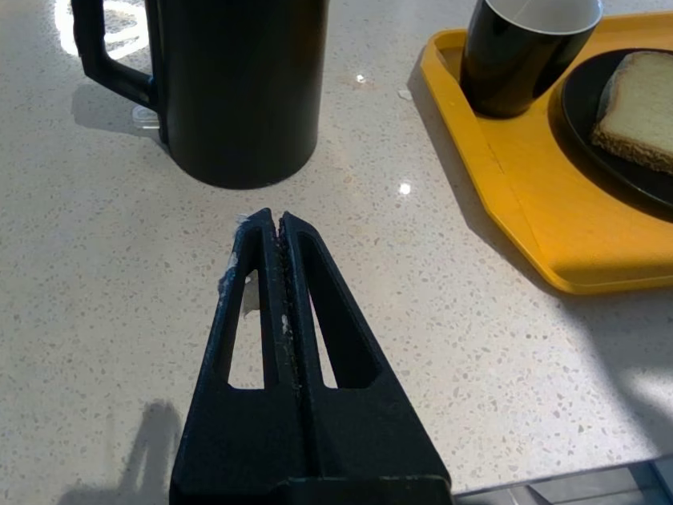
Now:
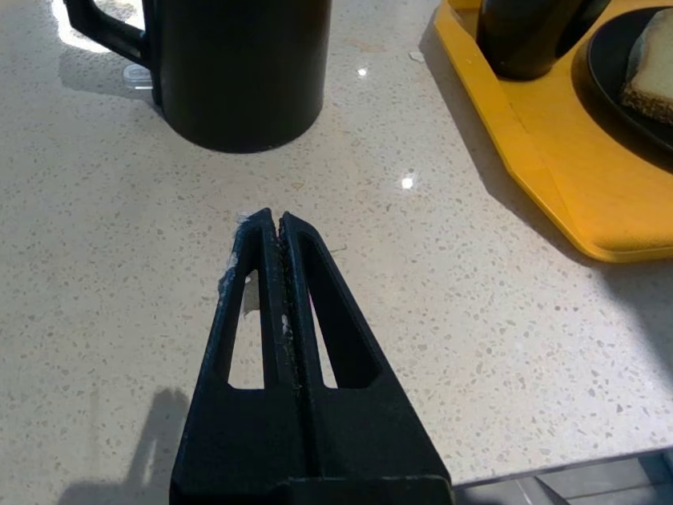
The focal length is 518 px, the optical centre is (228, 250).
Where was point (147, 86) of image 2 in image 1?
[154, 126]
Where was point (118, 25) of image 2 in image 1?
[128, 72]
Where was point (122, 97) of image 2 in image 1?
[131, 135]
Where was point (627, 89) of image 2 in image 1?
[596, 130]
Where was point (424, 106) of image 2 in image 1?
[411, 143]
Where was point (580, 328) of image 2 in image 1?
[548, 355]
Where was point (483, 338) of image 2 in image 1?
[460, 364]
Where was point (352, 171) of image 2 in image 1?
[344, 206]
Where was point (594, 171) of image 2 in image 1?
[566, 207]
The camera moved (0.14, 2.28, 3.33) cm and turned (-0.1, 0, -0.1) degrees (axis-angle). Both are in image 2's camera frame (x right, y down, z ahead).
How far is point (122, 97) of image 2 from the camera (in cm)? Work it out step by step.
In image 1: (131, 135)
Lens distortion: small
Corrected for the turn = (131, 135) rotated by (0.1, 0, 0.1) degrees = (131, 134)
Shift in y = 134 − 97 = 37 px
Pixels from centre = 134 − 250 = -116 px
Depth = (focal length × move down − pixels from centre × move ahead) / shift = (518 × 2.28 − (-116) × 3.33) / 37 = (1181.04 − (-386.28)) / 37 = 1567.32 / 37 = 42.4 cm
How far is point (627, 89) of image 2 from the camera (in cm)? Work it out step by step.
In image 1: (596, 130)
Lens distortion: small
Corrected for the turn = (596, 130) rotated by (0.1, 0, 0.1) degrees = (596, 130)
Shift in y = 130 − 89 = 41 px
Pixels from centre = 130 − 250 = -120 px
Depth = (focal length × move down − pixels from centre × move ahead) / shift = (518 × 2.28 − (-120) × 3.33) / 41 = (1181.04 − (-399.6)) / 41 = 1580.64 / 41 = 38.6 cm
